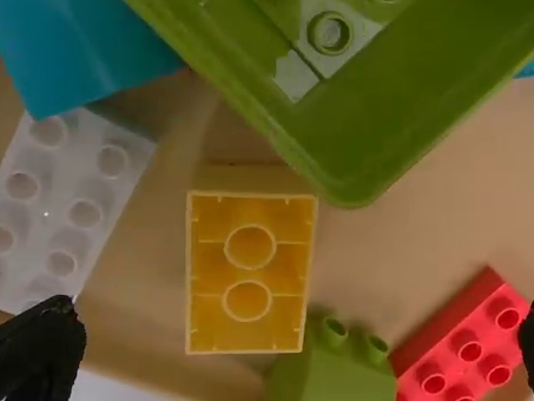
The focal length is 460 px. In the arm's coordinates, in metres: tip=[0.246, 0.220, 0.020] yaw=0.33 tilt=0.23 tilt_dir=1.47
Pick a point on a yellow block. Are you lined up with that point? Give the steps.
Yellow block: pixel (249, 273)
Where the gripper would land: (289, 262)
Gap right in the image ≈ -0.010 m
Gap up in the image ≈ -0.003 m
Image right, in the arm's axes = (cos(yaw), sin(yaw)) = (cos(0.33), sin(0.33)) = (0.946, 0.324)
Image up, in the arm's axes = (-sin(yaw), cos(yaw)) = (-0.324, 0.946)
Move = gap right × image right + gap up × image up = -0.010 × (0.946, 0.324) + (-0.003) × (-0.324, 0.946) = (-0.008, -0.006) m
Target = tip + move = (0.246, 0.220) + (-0.008, -0.006) = (0.238, 0.214) m
Distance to move = √((-0.008)² + (-0.006)²) = 0.010 m
Lined up (within 0.02 m)? 0.010 < 0.02, so yes
